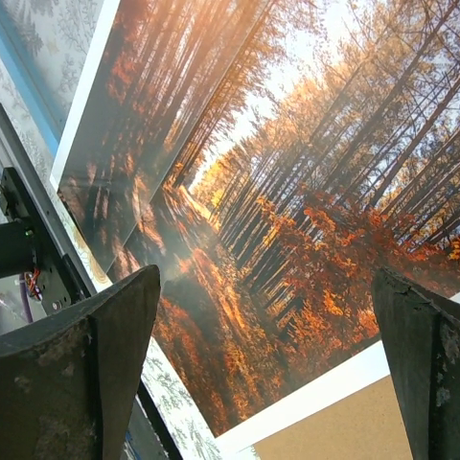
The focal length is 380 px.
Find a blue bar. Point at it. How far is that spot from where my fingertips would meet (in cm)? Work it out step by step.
Where the fingertips would meet: at (264, 275), depth ≈ 14.9 cm
Blue bar: at (18, 62), depth ≈ 38.1 cm
Forward = object depth - fingertip depth = 38.1 - 14.9 = 23.2 cm
Right of the fingertips ≈ -25.5 cm
Down from the fingertips ≈ -19.0 cm
Distance = √(forward² + right² + down²) = √(23.2² + (-25.5)² + (-19.0)²) = 39.4 cm
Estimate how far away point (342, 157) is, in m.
0.179
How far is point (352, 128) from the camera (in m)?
0.172
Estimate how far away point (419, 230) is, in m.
0.166
